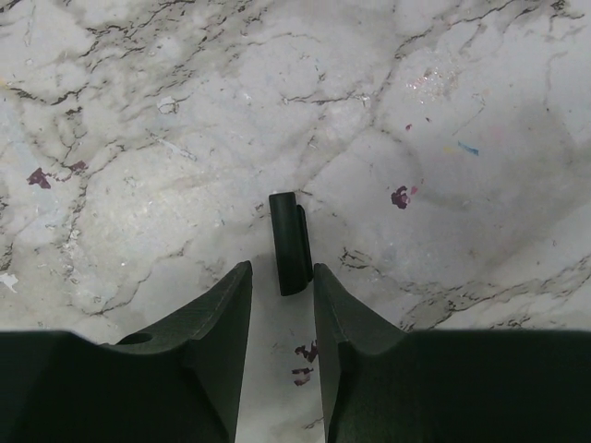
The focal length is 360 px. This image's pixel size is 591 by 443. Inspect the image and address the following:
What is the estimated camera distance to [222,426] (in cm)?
9.3

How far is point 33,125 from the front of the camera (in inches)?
5.81

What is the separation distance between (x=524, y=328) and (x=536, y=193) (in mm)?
61

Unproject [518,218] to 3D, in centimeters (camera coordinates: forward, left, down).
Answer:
(15.8, -9.7, -0.3)

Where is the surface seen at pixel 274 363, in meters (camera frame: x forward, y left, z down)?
(0.160, 0.011, 0.061)

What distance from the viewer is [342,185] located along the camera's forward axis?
154 mm

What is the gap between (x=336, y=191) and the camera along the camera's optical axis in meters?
0.154

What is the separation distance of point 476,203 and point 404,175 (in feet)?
0.113

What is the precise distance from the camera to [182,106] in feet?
0.489

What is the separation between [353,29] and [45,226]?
0.153 metres

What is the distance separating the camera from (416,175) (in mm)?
155

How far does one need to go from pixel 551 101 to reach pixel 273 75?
4.71 inches

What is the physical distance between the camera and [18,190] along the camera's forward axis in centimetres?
15.0

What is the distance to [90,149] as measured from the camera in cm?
14.9

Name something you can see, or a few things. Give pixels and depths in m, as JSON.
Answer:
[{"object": "small black cap", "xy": [289, 235], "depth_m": 0.146}]
